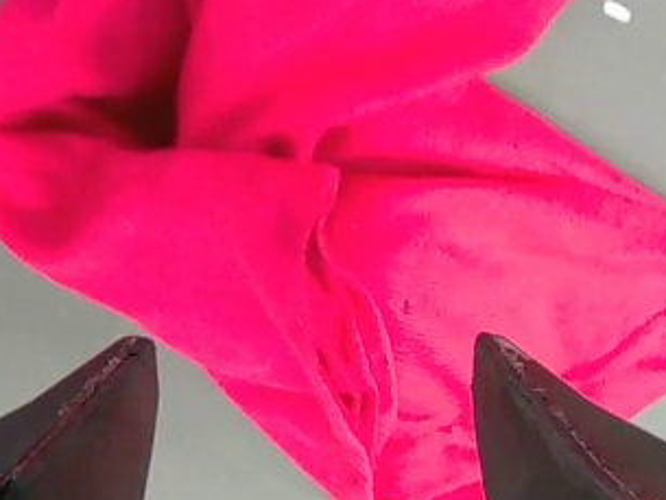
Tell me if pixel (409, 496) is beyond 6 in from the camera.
yes
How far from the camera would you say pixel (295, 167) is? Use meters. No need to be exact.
0.19 m
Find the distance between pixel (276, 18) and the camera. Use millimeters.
179 mm
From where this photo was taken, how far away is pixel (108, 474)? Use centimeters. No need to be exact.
11 cm
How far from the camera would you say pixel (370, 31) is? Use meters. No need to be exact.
0.19 m
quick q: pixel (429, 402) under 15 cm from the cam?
no
